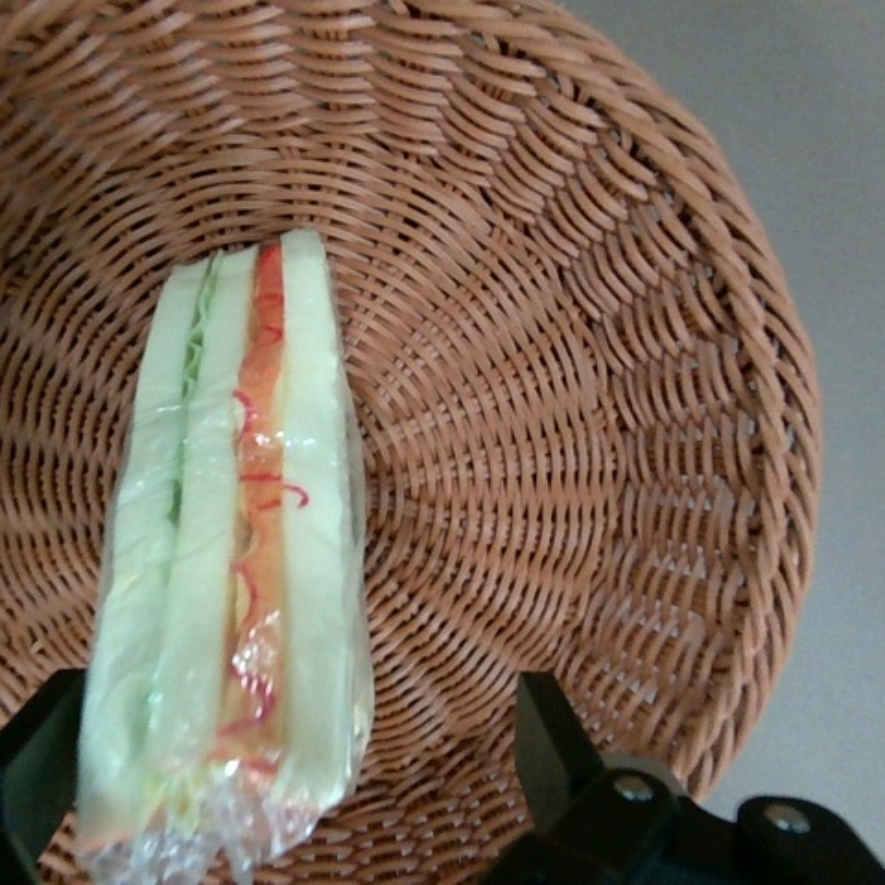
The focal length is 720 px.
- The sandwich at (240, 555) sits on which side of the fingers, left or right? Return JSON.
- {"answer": "left"}
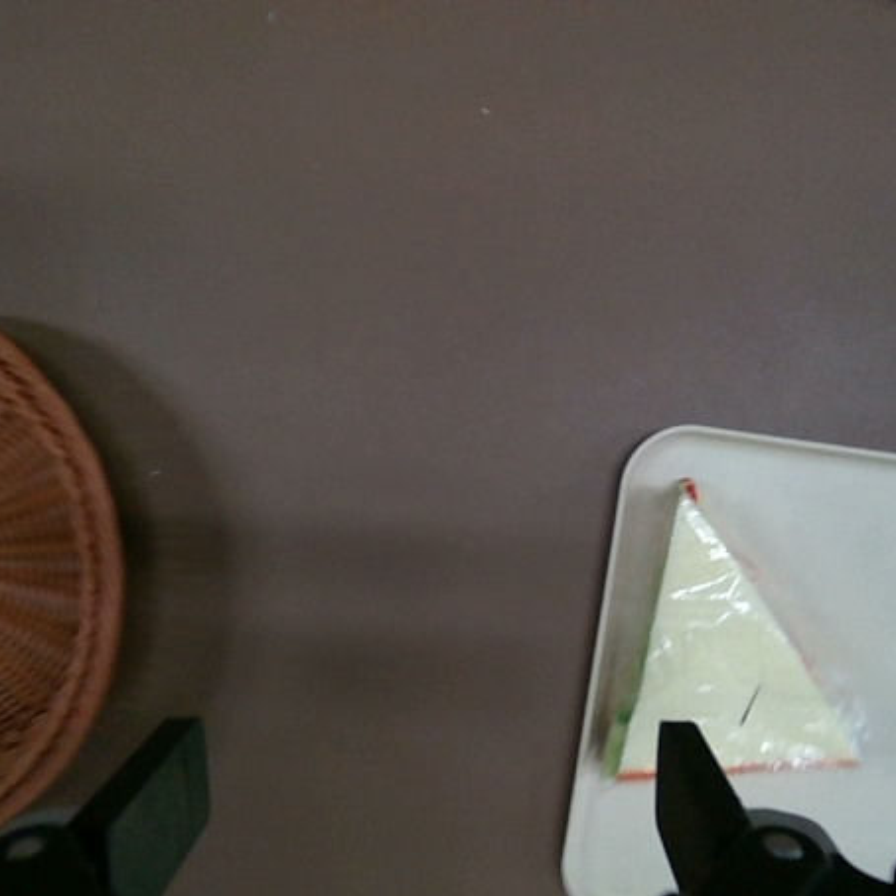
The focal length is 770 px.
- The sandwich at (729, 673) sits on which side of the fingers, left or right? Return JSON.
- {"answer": "right"}
